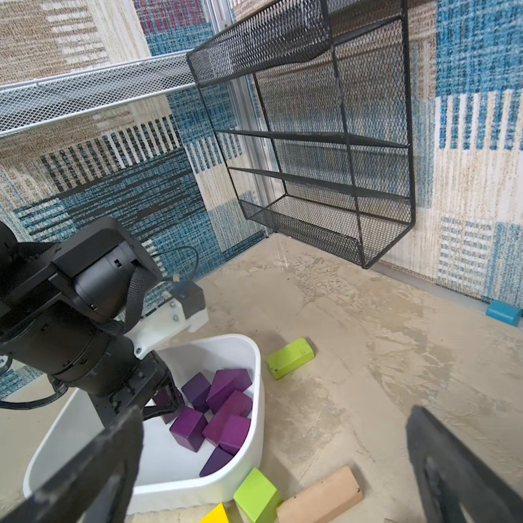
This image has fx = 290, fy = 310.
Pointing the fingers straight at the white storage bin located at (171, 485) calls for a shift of 0.091 m to the left and 0.189 m down.
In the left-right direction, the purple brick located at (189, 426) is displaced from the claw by 0.100 m to the left.
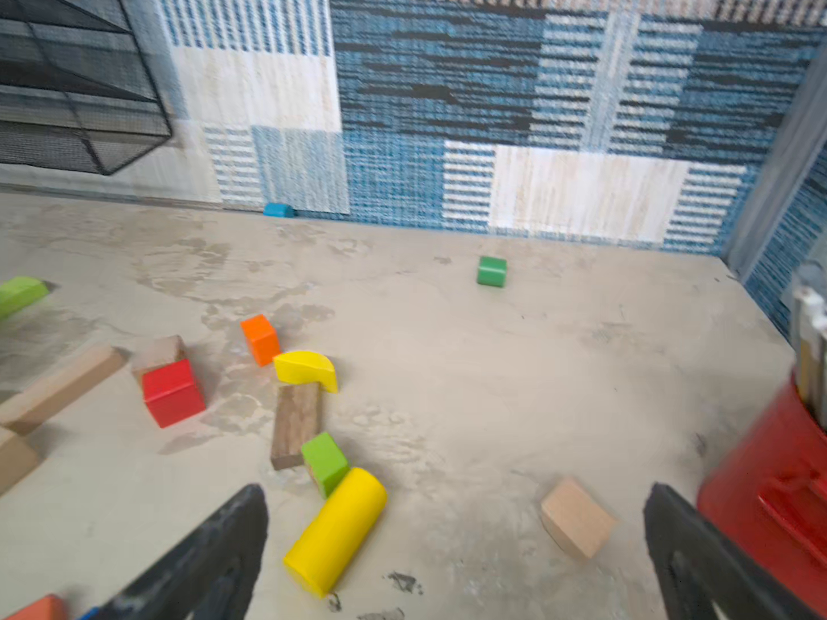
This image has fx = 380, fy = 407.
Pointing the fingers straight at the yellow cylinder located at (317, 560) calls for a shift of 0.075 m to the left and 0.118 m down.
